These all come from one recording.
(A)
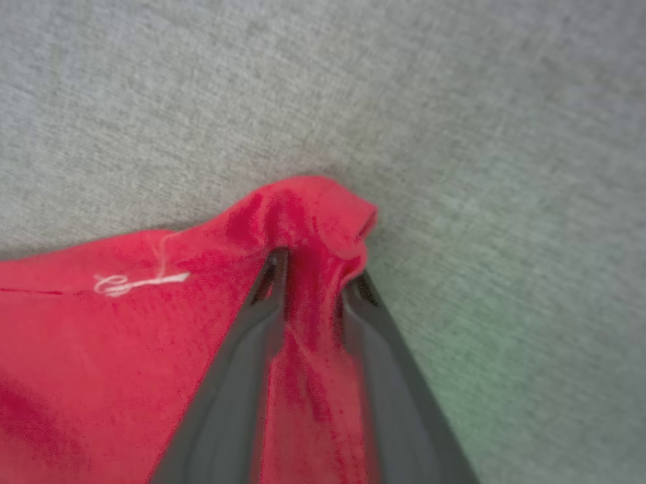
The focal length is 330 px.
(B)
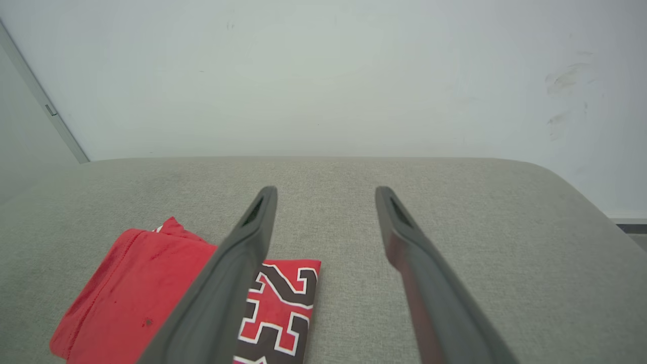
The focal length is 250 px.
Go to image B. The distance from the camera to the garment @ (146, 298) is twenty-three centimetres.
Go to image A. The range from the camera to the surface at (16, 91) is nine centimetres.
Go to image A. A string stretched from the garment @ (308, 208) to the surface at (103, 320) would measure seven centimetres.
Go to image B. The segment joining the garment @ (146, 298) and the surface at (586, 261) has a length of forty-seven centimetres.
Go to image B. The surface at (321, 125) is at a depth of sixty-five centimetres.
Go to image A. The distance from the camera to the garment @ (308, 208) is eight centimetres.
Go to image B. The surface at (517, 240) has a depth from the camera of thirty centimetres.
